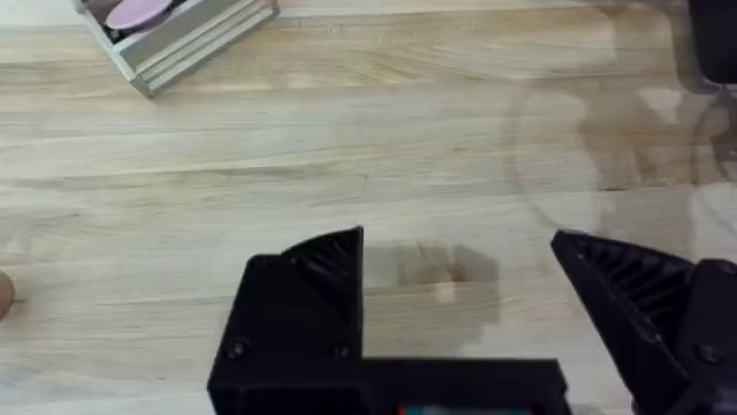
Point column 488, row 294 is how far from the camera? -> Depth: 44.5 cm.
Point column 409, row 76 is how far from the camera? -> Depth: 49.6 cm.
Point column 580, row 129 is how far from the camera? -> Depth: 48.5 cm.
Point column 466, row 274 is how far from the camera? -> Depth: 44.9 cm.
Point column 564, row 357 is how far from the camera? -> Depth: 43.3 cm.
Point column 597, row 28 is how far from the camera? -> Depth: 51.2 cm.
